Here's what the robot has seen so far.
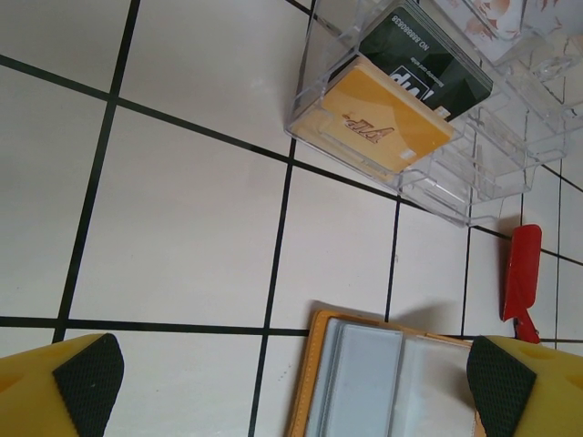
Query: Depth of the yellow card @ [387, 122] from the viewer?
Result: About 20.8 cm.
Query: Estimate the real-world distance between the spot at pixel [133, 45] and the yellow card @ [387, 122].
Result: About 13.9 cm.
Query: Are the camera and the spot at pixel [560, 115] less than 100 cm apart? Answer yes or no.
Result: Yes.
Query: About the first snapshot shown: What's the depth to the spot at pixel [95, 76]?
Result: About 15.9 cm.
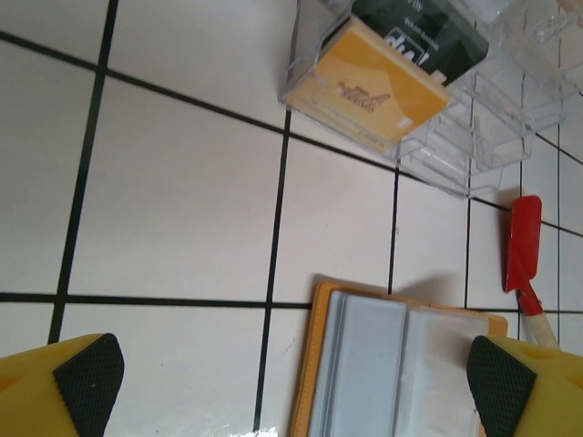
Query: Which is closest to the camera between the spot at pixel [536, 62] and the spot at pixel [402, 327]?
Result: The spot at pixel [402, 327].
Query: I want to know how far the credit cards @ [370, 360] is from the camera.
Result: About 22.5 cm.
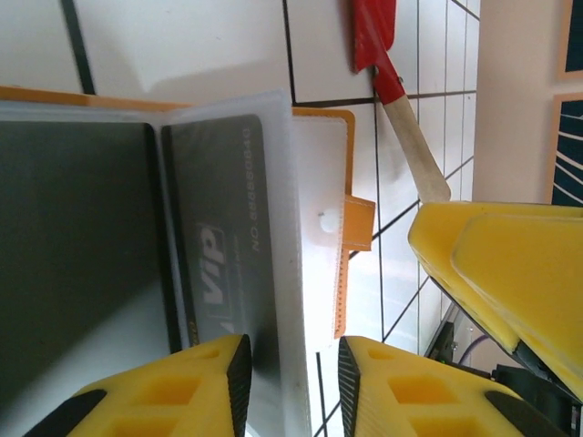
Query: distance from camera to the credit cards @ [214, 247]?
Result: About 10.2 cm.
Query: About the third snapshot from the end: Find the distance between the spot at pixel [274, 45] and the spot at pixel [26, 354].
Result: About 19.6 cm.
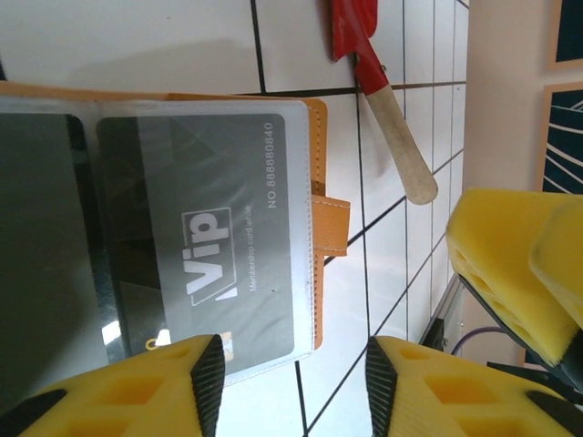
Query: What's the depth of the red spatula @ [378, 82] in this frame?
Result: About 22.7 cm.
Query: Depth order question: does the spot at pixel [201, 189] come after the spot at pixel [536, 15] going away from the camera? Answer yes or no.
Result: No.
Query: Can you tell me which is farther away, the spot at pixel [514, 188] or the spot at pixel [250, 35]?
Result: The spot at pixel [514, 188].
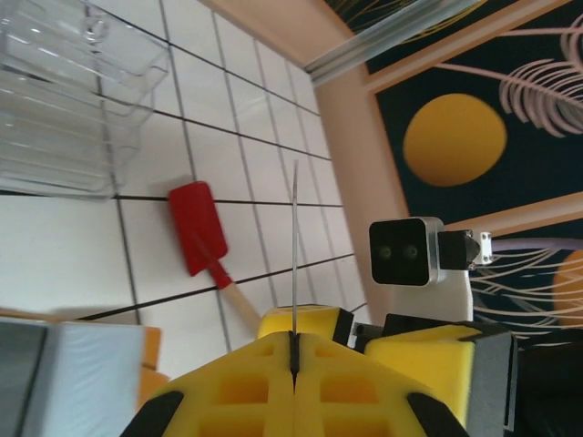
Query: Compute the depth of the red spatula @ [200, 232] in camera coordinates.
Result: About 38.4 cm.
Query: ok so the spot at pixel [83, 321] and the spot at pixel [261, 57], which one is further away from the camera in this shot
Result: The spot at pixel [261, 57].
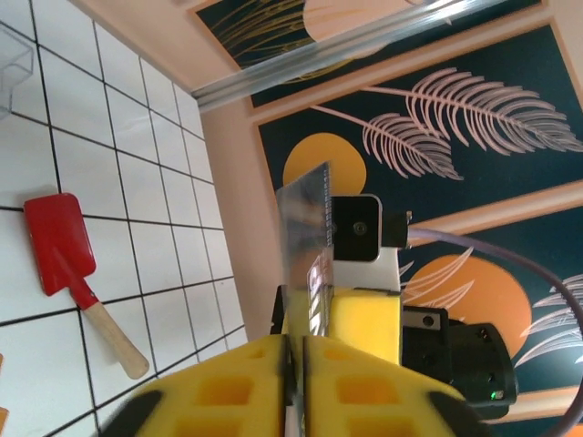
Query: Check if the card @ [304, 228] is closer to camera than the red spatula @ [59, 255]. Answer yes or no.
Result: Yes.
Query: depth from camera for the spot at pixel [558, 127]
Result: About 66.3 cm.
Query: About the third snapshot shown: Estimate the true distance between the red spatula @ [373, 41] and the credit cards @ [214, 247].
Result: About 18.9 cm.
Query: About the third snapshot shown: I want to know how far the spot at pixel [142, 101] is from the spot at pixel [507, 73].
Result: About 63.2 cm.
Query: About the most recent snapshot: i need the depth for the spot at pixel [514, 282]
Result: About 66.6 cm.
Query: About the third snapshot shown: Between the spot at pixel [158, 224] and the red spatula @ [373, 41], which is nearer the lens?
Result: The spot at pixel [158, 224].
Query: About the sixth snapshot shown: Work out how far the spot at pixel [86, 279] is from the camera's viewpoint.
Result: About 38.3 cm.
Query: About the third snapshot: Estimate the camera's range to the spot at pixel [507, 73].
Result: About 56.7 cm.
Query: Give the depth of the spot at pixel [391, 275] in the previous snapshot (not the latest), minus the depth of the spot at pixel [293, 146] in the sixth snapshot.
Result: -57.6 cm.
